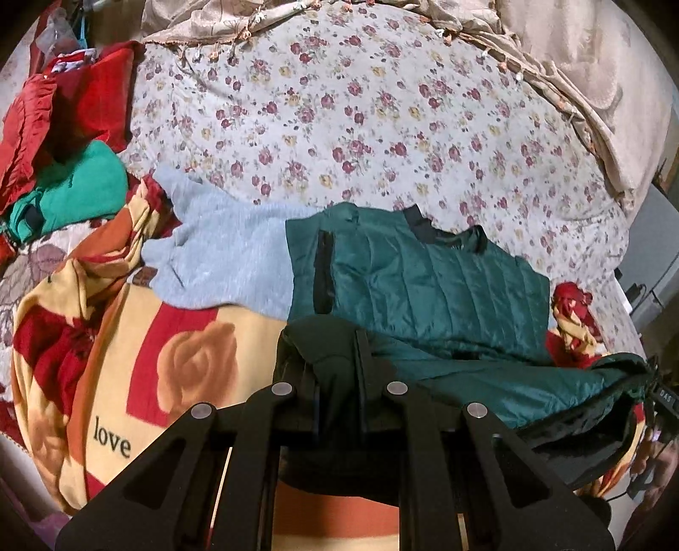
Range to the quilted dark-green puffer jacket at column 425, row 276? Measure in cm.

31.7

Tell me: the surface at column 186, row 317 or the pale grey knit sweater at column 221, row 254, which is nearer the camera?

surface at column 186, row 317

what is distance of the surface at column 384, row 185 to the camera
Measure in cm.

43.4

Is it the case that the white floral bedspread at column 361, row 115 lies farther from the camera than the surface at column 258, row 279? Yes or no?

Yes.

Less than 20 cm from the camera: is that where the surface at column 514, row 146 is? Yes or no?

No.

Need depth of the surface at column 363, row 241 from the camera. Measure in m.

0.314

